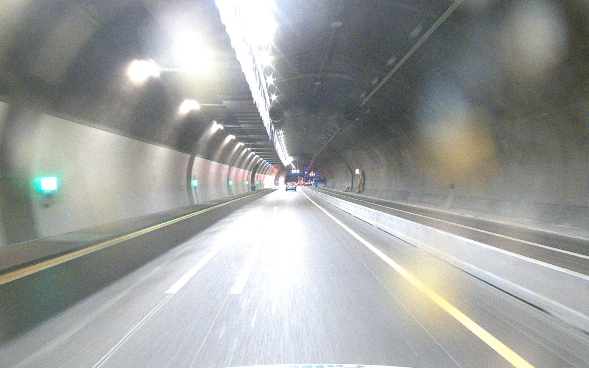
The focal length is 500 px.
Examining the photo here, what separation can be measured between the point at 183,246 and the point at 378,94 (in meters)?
24.5

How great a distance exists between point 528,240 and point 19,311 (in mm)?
12857

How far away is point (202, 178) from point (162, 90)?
17420 mm

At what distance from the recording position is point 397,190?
47812 millimetres

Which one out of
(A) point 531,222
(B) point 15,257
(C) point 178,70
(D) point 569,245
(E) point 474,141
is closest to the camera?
(B) point 15,257

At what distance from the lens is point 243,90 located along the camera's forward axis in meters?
20.3

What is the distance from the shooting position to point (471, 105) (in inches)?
957

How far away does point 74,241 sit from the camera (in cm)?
1190

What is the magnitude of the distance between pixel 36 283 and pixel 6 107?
495 cm

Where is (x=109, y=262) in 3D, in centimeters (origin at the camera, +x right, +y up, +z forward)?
(-361, -148, 942)

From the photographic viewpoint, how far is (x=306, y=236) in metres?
14.4

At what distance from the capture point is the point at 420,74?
1009 inches

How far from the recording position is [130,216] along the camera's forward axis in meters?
19.2

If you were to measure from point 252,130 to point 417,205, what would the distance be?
12.9 meters

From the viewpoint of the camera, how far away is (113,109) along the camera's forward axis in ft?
53.1

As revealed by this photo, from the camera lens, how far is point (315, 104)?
42.0 metres

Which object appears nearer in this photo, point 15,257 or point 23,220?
point 15,257

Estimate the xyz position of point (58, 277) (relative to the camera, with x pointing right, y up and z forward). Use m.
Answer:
(-3.80, -1.46, 7.83)

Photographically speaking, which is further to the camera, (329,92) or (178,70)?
(329,92)

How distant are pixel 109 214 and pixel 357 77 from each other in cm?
1903

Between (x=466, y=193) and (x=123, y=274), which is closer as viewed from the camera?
(x=123, y=274)

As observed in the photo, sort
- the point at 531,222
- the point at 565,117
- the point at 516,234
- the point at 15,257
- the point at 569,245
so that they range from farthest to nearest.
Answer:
the point at 531,222, the point at 565,117, the point at 516,234, the point at 569,245, the point at 15,257

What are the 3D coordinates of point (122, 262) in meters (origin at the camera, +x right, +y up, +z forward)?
(-3.40, -1.49, 9.50)
